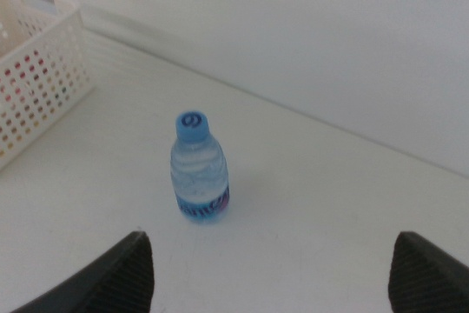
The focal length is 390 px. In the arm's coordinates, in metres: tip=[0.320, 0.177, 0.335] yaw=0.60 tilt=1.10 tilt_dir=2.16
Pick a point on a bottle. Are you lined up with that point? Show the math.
Bottle: at (199, 164)
Going straight down, the gripper lands: below the picture
Offset right in the picture ≈ -0.054 m
Offset up in the picture ≈ 0.215 m
Picture right, in the arm's axes = (cos(yaw), sin(yaw)) = (cos(0.60), sin(0.60)) = (0.825, 0.565)
Picture up, in the arm's axes = (-sin(yaw), cos(yaw)) = (-0.565, 0.825)
Move = offset right × picture right + offset up × picture up = -0.054 × (0.825, 0.565) + 0.215 × (-0.565, 0.825) = (-0.166, 0.147) m
Goal = tip + move = (0.320, 0.177) + (-0.166, 0.147) = (0.154, 0.324) m
Length of the move = √((-0.166)² + 0.147²) = 0.222 m
Lined up (within 0.02 m)? 0.222 ≥ 0.02, so no
